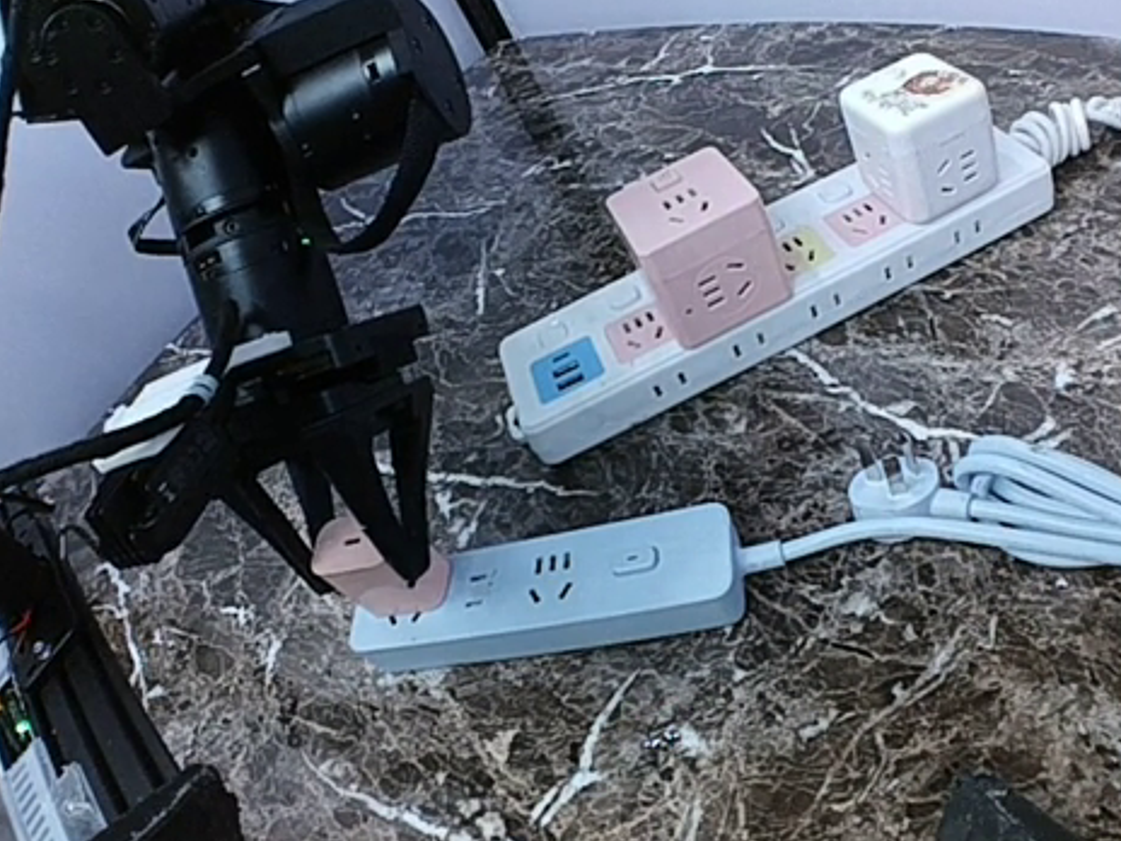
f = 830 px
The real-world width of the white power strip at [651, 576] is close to 47 mm.
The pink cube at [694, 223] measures 57 mm across.
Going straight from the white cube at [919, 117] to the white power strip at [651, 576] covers 229 mm.
